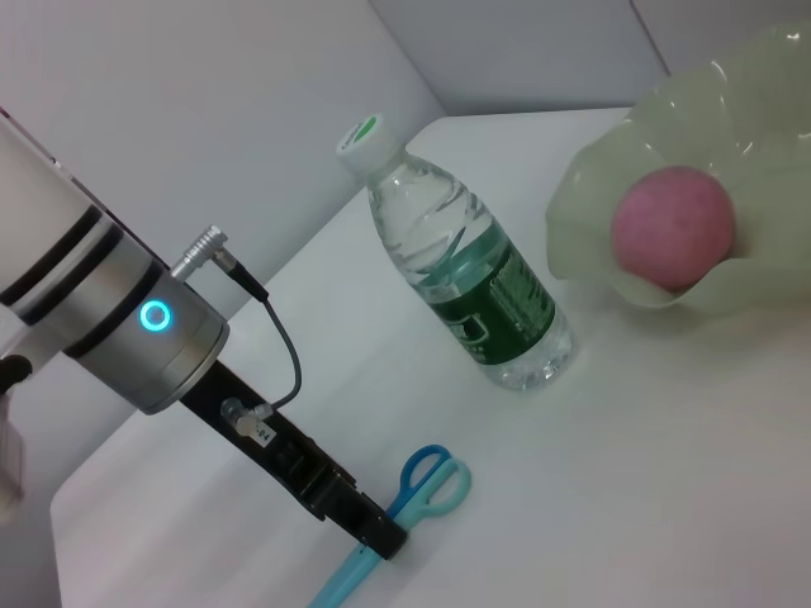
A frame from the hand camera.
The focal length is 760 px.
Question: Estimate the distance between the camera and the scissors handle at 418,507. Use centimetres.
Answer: 42.6 centimeters

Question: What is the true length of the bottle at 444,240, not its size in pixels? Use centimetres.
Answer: 18.0 centimeters

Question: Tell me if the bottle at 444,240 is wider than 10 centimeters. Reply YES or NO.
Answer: NO

